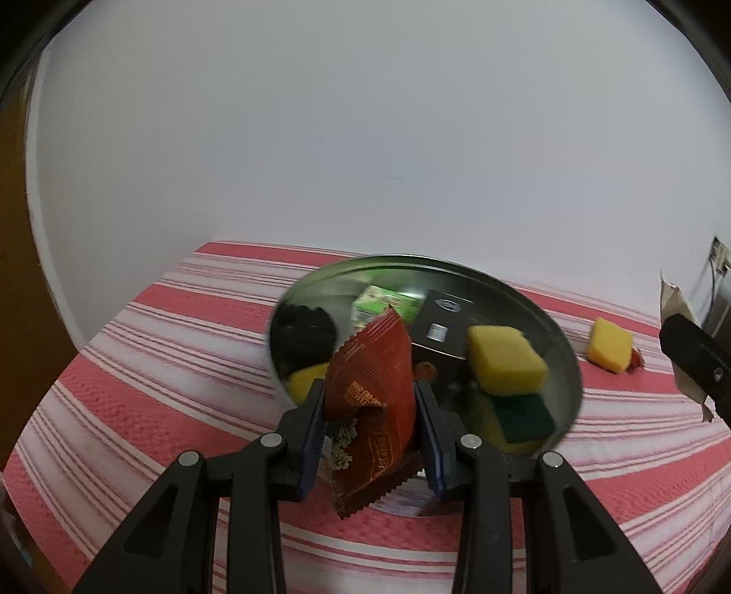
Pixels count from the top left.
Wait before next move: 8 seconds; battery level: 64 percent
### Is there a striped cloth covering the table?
Yes, there is.

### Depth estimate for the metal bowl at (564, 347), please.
Around 195 mm

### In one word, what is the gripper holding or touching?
Sachet

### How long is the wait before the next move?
8 seconds

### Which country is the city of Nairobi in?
Nairobi is in Kenya.

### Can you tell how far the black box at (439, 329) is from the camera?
Around 197 mm

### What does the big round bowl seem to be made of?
It seems to be made of shiny metal.

